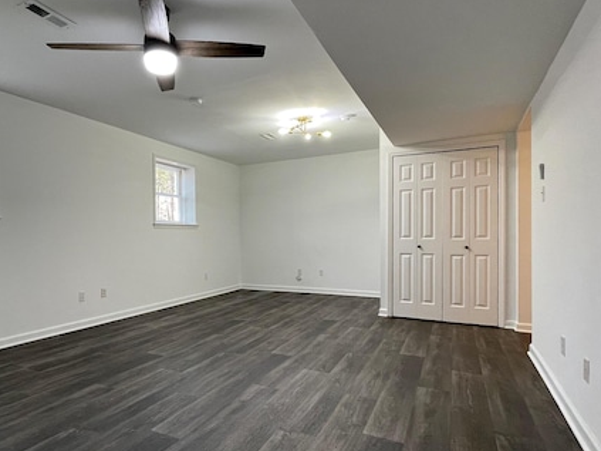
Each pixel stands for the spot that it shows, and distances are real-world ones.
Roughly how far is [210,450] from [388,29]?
7.93 ft

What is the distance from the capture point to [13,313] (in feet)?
11.2

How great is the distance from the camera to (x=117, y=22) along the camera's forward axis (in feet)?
7.85

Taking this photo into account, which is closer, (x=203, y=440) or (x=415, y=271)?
(x=203, y=440)

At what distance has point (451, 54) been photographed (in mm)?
2571

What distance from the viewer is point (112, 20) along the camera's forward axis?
237 centimetres

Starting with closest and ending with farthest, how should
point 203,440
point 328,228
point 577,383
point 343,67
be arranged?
1. point 203,440
2. point 577,383
3. point 343,67
4. point 328,228

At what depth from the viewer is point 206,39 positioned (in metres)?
2.70

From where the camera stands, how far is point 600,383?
1.94 metres

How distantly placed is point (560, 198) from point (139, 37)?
3.02m

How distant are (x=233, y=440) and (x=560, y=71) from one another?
2946mm

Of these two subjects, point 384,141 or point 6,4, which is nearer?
point 6,4

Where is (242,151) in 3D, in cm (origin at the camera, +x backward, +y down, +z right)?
(-645, -125, -105)

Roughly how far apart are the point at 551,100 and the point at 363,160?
397 cm

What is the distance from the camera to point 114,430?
193 cm

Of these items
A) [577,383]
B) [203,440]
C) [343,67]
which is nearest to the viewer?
[203,440]

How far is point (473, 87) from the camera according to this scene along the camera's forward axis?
3.19 m

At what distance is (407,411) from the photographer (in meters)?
2.36

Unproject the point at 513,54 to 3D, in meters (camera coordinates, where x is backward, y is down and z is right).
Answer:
(-2.63, -1.05, 1.29)

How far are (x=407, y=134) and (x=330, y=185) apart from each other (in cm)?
258

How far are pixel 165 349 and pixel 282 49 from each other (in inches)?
111

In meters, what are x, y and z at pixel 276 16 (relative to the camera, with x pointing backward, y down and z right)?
(-2.46, -1.32, -0.18)

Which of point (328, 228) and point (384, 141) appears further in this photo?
point (328, 228)
